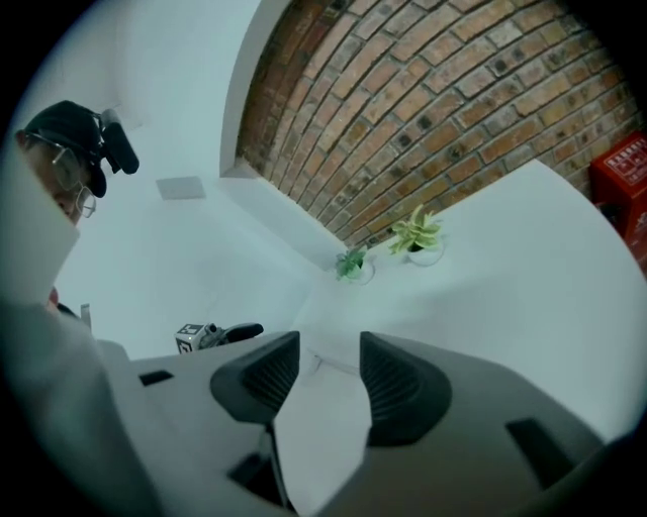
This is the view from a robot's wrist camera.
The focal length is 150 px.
<question>how far away is the tape near x=324, y=360 from the point at x=238, y=222
Give it in centimetres. Return JSON.</question>
<answer>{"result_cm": 71.3}</answer>
<question>Compute the depth of the tape near x=324, y=360 in camera coordinates. Give it in centimetres. Return JSON.</question>
<answer>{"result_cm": 30.0}</answer>
<question>Distance from the point at x=364, y=223 to the point at x=284, y=194? Give it in centimetres. Return JSON.</question>
<answer>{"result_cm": 41.6}</answer>
<question>What depth does the camera see the point at x=238, y=222 at? Give it in centimetres. Return JSON.</question>
<answer>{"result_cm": 68.3}</answer>
<question>Calculate the distance from the point at x=405, y=254 to the point at x=348, y=373. Give it in centimetres. Return JSON.</question>
<answer>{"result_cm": 26.0}</answer>
<question>What's the camera depth reading for the point at x=284, y=194? Give it in centimetres. Return JSON.</question>
<answer>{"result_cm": 70.8}</answer>
<question>How far is the point at x=405, y=254 from where the picture was taken? Give it in centimetres. Return JSON.</question>
<answer>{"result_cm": 30.9}</answer>
<question>In this picture, how far from the camera is the point at x=348, y=373? Give it in centimetres. Return JSON.</question>
<answer>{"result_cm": 23.2}</answer>
